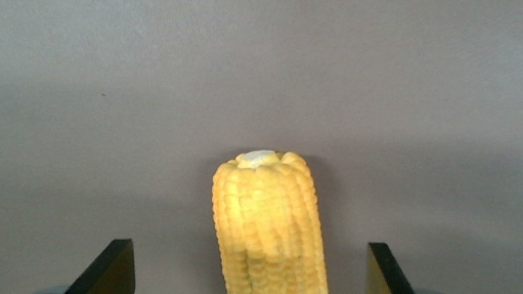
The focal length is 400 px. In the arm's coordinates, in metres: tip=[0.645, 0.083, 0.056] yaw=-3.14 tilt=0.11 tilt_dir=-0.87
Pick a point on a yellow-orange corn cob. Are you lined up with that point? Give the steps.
Yellow-orange corn cob: pixel (269, 254)
Going straight down, the gripper lands at: (258, 238)
Gap right in the image: about 0.005 m
Gap up in the image: about -0.008 m
Image right, in the arm's axes = (cos(yaw), sin(yaw)) = (cos(-3.14), sin(-3.14)) = (-1.000, -0.002)
Image up, in the arm's axes = (-sin(yaw), cos(yaw)) = (0.002, -1.000)
Move = gap right * image right + gap up * image up = 0.005 * (-1.000, -0.002) + (-0.008) * (0.002, -1.000) = (-0.005, 0.008) m
Target = tip + move = (0.645, 0.083) + (-0.005, 0.008) = (0.640, 0.091) m
Length of the move = sqrt((-0.005)^2 + 0.008^2) = 0.009 m
Lined up (within 0.02 m)? 0.009 < 0.02, so yes
